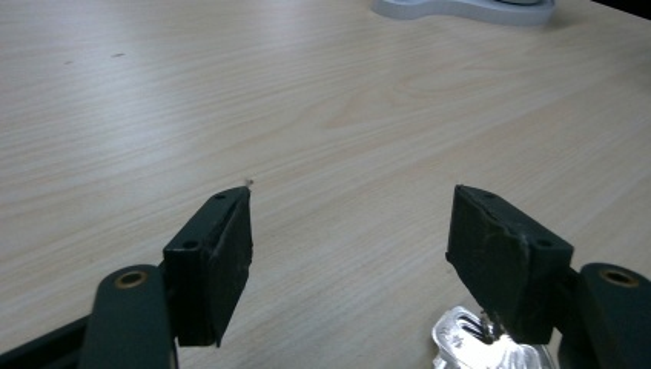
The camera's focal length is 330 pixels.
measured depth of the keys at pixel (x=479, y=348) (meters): 0.125
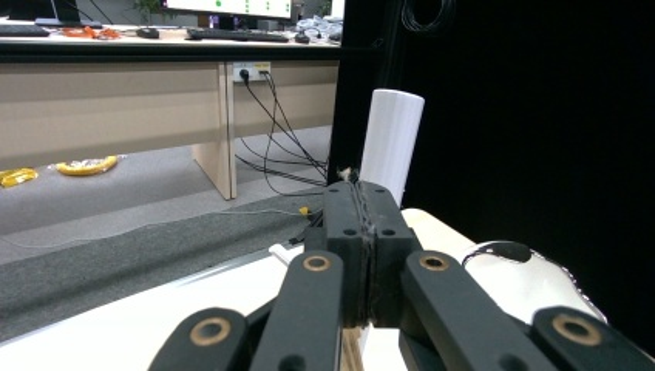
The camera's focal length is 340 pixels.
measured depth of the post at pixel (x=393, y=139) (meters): 0.125
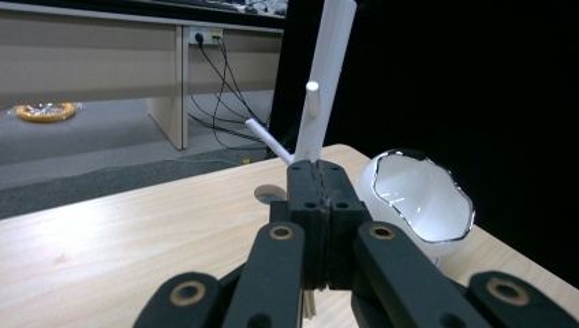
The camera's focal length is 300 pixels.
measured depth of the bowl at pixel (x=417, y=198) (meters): 0.383
